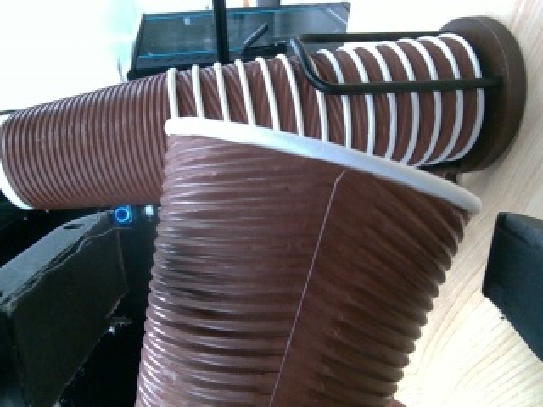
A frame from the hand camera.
sensor-to-surface at column 474, row 175 distance - 10.7 inches
closest between the surface at column 375, row 114 and the surface at column 360, row 209 - the surface at column 360, row 209
line length the surface at column 470, row 385 to the surface at column 360, row 209 - 12.4 inches
the surface at column 470, row 385 compared to the surface at column 330, row 138, nearer - the surface at column 330, row 138
depth to the surface at column 362, row 138 - 8.7 inches
sensor-to-surface at column 109, row 90 distance - 8.6 inches
the surface at column 474, row 175 distance from the surface at column 375, row 114 - 4.3 inches
